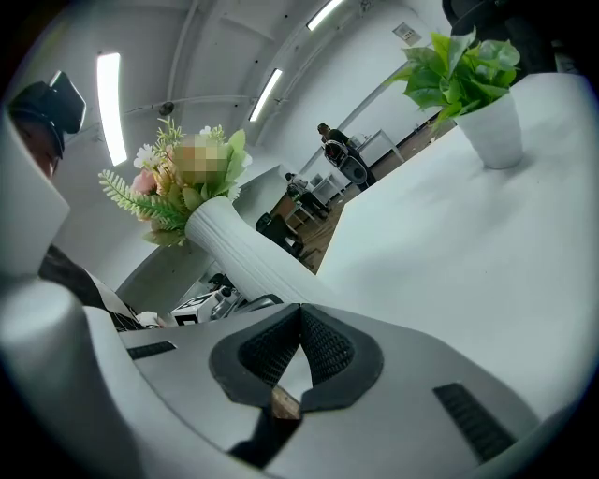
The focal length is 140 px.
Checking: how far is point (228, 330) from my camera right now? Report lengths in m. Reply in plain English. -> Along the camera's viewing axis, point (228, 330) is 0.06 meters out.
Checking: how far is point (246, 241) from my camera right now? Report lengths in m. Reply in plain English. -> Along the camera's viewing axis, point (246, 241) is 0.17 meters out.
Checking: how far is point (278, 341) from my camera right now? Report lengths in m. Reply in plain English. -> Along the camera's viewing axis, point (278, 341) is 0.07 meters out.
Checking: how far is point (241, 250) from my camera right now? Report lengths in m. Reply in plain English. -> Along the camera's viewing axis, point (241, 250) is 0.16 meters out.
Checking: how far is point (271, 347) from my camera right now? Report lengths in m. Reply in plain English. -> Along the camera's viewing axis, point (271, 347) is 0.07 meters out.
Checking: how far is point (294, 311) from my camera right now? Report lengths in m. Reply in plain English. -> Along the camera's viewing axis, point (294, 311) is 0.09 meters out.
